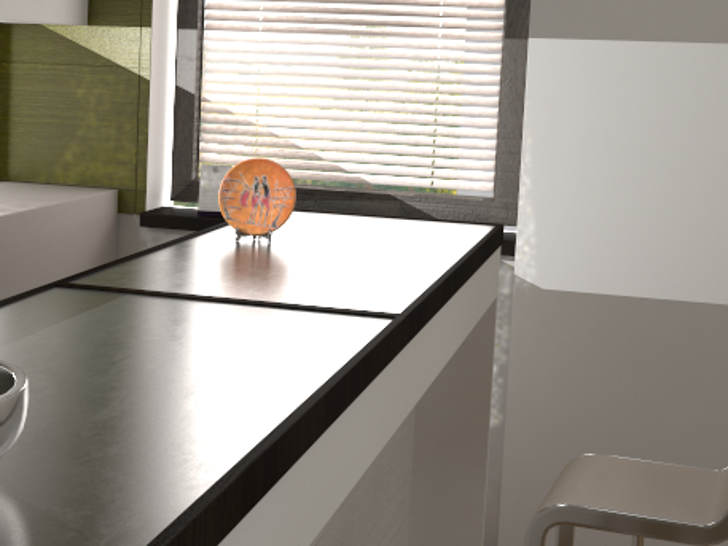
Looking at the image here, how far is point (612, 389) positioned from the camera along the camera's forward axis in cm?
438

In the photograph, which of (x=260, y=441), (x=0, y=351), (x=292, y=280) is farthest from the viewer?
(x=292, y=280)

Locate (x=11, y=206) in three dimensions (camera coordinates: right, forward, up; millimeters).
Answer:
(-1039, 4100, 196)

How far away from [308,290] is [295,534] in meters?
0.93

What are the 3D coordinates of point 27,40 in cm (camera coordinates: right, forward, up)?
(-115, 472, 79)

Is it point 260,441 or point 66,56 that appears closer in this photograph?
point 260,441

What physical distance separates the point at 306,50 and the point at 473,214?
788 millimetres

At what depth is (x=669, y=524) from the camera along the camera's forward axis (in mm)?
2691

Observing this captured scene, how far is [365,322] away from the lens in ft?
7.79

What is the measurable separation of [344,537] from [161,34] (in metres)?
2.21

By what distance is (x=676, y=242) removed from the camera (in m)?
4.27

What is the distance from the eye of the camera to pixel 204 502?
1383 mm

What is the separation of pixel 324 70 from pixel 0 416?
3.52m

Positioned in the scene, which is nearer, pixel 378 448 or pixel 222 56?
pixel 378 448

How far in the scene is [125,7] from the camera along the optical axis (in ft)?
15.2

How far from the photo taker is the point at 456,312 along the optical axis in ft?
10.1

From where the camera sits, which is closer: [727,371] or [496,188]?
[727,371]

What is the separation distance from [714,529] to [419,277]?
73cm

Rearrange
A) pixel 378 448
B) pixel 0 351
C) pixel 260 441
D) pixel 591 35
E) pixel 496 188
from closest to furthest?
1. pixel 260 441
2. pixel 0 351
3. pixel 378 448
4. pixel 591 35
5. pixel 496 188

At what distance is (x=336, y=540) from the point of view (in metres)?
3.04

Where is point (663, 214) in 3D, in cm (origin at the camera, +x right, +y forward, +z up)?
(88, 427, 18)

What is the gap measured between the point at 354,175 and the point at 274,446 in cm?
320

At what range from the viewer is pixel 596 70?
13.9ft
